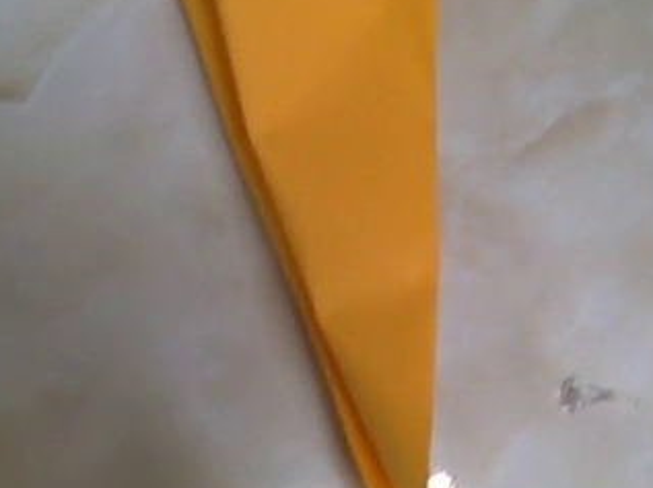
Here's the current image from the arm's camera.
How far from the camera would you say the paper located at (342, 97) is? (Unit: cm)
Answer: It's about 12.1 cm away.
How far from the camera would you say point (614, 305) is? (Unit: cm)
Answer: It's about 14.9 cm away.
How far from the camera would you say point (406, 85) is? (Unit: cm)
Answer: It's about 12.6 cm away.
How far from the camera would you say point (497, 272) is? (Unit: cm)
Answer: It's about 13.7 cm away.
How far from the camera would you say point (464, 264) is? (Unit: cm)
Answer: It's about 13.4 cm away.
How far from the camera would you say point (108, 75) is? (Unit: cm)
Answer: It's about 10.9 cm away.
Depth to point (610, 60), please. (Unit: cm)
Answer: 14.8 cm.
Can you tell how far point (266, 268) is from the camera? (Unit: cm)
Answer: Looks like 11.9 cm.
